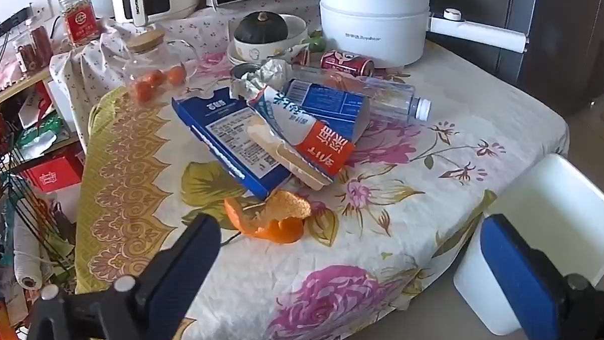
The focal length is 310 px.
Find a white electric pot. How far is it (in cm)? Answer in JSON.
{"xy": [375, 7], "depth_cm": 50.3}
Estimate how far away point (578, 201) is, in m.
0.431
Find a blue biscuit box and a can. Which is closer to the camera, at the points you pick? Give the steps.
Blue biscuit box: pixel (216, 121), depth ≈ 34.8 cm
Can: pixel (352, 64), depth ≈ 52.7 cm
Comparison: 34.8 < 52.7
Closer: blue biscuit box
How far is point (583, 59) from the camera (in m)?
0.784
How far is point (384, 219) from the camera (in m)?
0.327
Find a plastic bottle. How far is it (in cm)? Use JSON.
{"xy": [394, 103], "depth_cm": 43.0}
